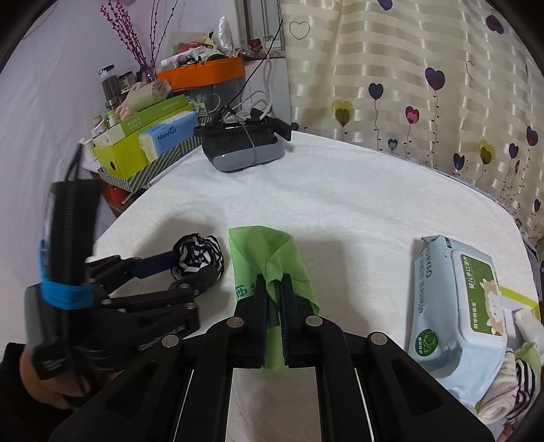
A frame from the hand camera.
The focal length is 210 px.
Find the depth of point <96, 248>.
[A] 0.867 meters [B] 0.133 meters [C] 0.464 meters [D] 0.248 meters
[D]
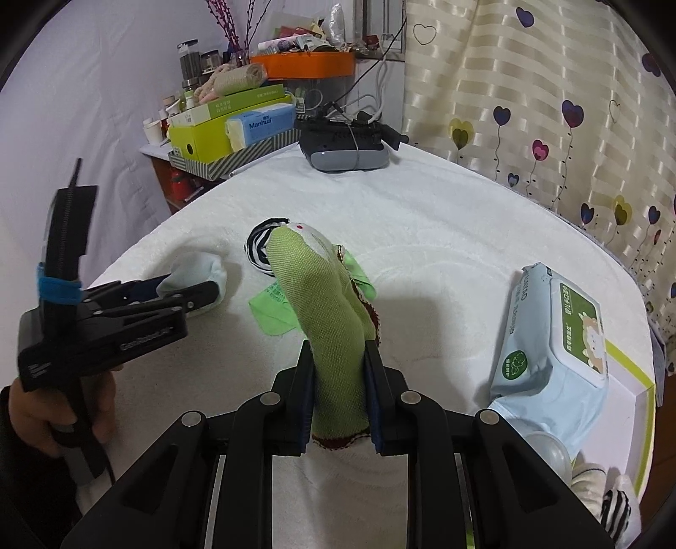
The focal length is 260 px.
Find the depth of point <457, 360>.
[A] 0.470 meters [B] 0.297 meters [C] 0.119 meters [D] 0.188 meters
[D]
